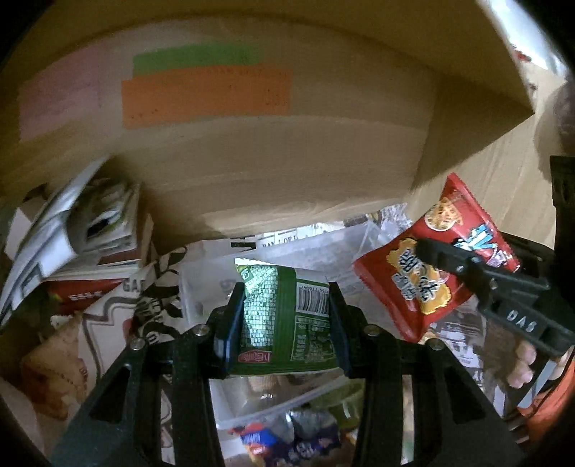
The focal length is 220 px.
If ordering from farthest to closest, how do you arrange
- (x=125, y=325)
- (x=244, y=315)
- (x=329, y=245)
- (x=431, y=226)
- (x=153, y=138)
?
(x=329, y=245)
(x=153, y=138)
(x=125, y=325)
(x=431, y=226)
(x=244, y=315)

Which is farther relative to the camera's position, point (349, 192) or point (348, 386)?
point (349, 192)

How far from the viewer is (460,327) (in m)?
0.227

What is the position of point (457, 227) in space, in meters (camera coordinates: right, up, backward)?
(0.118, 0.003, -0.120)

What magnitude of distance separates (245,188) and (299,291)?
8.89 inches

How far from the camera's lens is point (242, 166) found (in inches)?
10.98

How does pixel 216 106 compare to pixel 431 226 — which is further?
pixel 216 106

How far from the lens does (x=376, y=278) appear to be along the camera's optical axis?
6.37 inches

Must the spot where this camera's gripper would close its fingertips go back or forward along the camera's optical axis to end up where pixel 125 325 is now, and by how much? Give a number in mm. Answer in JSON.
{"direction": "forward", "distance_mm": 29}

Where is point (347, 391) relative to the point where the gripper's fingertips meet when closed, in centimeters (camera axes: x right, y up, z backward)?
(5.2, -10.2, -1.7)

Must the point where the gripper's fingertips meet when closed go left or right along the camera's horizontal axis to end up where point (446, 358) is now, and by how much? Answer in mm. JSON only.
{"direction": "right", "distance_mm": 56}

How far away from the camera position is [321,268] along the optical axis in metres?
0.328

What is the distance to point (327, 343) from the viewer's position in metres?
0.096

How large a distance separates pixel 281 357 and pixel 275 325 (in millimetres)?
16

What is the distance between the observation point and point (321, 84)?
9.52 inches

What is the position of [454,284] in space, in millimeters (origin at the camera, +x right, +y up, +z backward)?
(122, -39, -124)

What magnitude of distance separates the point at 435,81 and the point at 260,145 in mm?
373

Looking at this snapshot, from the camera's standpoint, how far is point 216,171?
0.878 feet

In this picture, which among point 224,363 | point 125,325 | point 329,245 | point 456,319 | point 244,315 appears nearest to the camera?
point 224,363

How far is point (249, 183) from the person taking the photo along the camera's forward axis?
298 millimetres

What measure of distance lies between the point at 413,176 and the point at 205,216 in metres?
0.428

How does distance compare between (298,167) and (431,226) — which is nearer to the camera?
(431,226)

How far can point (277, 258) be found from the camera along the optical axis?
0.344 metres

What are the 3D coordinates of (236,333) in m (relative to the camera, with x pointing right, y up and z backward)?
(-0.021, -0.042, -0.082)

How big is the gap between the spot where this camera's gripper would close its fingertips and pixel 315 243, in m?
0.251

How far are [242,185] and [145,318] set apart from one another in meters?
0.216

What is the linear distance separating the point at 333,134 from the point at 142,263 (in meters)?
0.299
